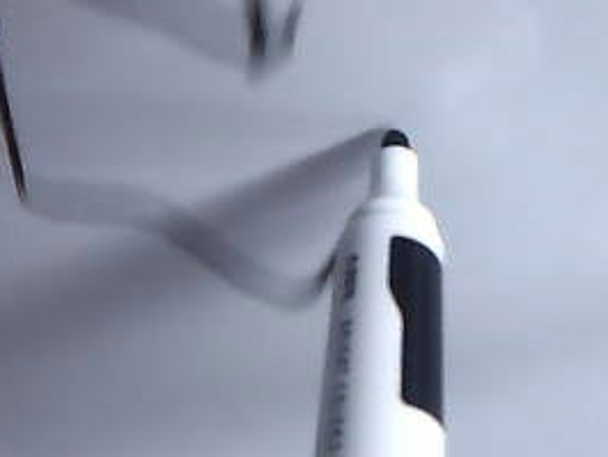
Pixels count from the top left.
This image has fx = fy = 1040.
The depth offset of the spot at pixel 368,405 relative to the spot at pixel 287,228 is -9.5 cm.
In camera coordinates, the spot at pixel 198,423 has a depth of 26.4 cm.
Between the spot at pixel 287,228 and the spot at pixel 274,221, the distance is 0.3 cm.
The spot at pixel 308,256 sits 21.3 cm from the camera.
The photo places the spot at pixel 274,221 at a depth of 21.1 cm.
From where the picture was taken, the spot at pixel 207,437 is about 26.7 cm away.
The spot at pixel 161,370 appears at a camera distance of 25.4 cm.
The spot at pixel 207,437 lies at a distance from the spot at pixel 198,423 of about 0.6 cm.
